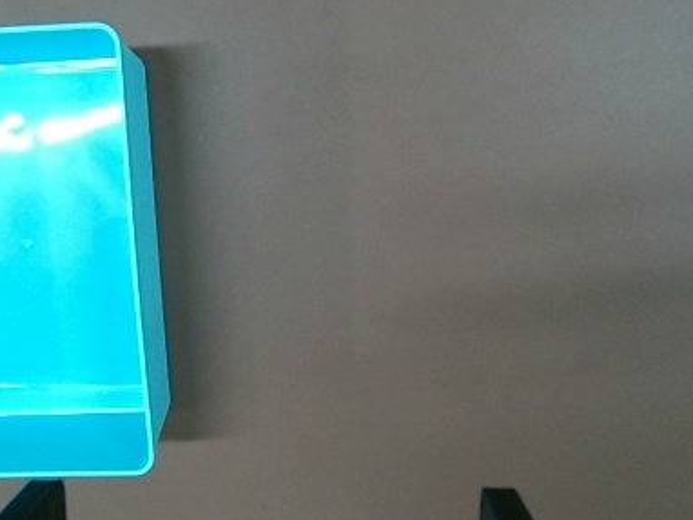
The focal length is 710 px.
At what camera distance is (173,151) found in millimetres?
570

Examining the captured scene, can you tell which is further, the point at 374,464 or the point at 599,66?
the point at 374,464

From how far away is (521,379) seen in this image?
2.003ft

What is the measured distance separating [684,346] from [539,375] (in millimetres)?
126

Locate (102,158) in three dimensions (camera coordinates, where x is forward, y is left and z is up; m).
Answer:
(0.569, 0.201, 0.084)

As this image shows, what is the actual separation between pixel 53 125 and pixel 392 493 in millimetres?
428

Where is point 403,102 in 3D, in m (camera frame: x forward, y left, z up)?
(0.569, -0.046, 0.127)

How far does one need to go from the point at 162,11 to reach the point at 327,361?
31.7 centimetres

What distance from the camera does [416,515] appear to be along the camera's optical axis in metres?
0.628

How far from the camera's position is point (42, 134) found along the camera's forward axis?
1.852 feet

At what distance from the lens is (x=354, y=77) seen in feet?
1.853

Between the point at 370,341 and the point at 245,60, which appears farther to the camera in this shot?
the point at 370,341

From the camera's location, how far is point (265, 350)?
1.968 feet

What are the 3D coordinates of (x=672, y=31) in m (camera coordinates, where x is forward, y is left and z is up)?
(0.567, -0.259, 0.182)

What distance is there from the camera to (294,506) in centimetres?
62.4

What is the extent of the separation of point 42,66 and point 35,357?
0.246 metres

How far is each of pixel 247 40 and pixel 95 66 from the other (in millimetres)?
125

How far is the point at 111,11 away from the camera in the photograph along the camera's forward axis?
0.551 meters

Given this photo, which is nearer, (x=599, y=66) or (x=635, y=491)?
(x=599, y=66)

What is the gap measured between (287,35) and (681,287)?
1.273 ft

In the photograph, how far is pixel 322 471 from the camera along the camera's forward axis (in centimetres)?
62.0
